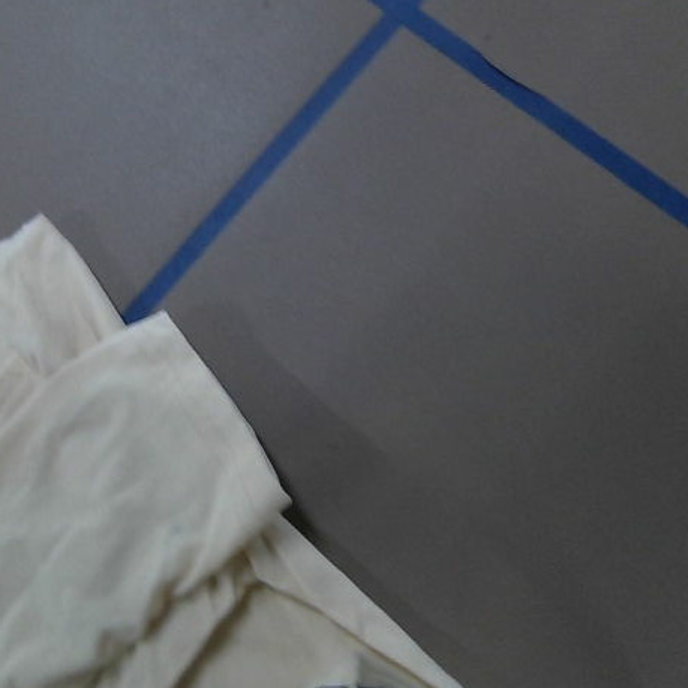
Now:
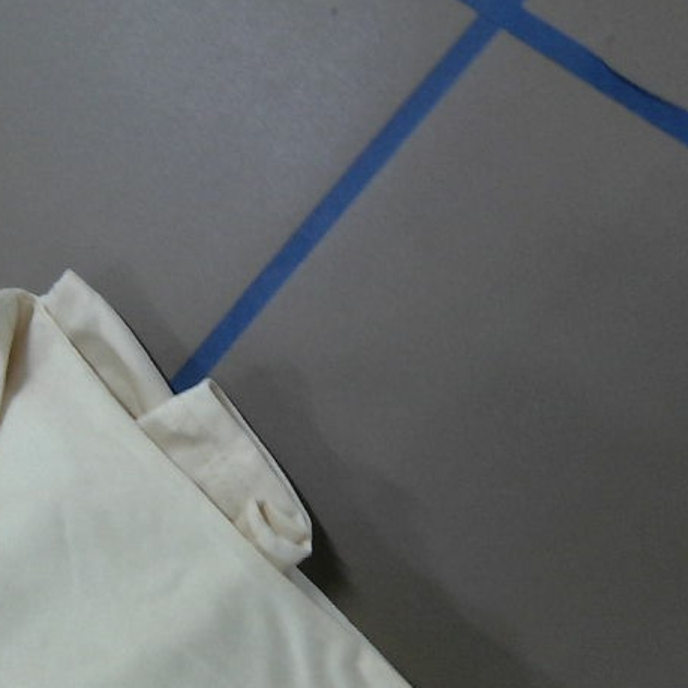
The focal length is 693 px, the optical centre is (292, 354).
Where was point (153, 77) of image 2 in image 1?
[108, 53]
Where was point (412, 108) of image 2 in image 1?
[330, 88]
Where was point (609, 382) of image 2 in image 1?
[483, 310]
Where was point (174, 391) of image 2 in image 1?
[126, 323]
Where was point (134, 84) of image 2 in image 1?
[90, 59]
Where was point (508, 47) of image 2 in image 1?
[408, 40]
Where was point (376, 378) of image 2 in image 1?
[298, 310]
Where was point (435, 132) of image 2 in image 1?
[348, 108]
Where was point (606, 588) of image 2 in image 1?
[479, 473]
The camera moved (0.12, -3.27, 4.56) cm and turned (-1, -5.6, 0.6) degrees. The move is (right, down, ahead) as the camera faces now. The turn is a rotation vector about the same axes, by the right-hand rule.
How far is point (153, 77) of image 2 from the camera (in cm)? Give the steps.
In image 1: (108, 53)
Lens distortion: small
With the camera's turn undone = (108, 53) rotated by (1, 5.6, -0.6) degrees = (175, 47)
Shift in y = 47 − 77 = -30 px
Pixels from centre = 47 − 354 = -307 px
Depth = (focal length × move down − pixels from centre × move ahead) / shift = (693 × (-3.27) − (-307) × 4.56) / (-30) = (-2266.11 − (-1399.92)) / (-30) = -866.19 / (-30) = 28.9 cm
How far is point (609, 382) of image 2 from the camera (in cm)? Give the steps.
In image 1: (483, 310)
Lens distortion: small
With the camera's turn undone = (483, 310) rotated by (1, 5.6, -0.6) degrees = (558, 294)
Shift in y = 294 − 382 = -88 px
Pixels from centre = 294 − 354 = -60 px
Depth = (focal length × move down − pixels from centre × move ahead) / shift = (693 × (-3.27) − (-60) × 4.56) / (-88) = (-2266.11 − (-273.6)) / (-88) = -1992.51 / (-88) = 22.6 cm
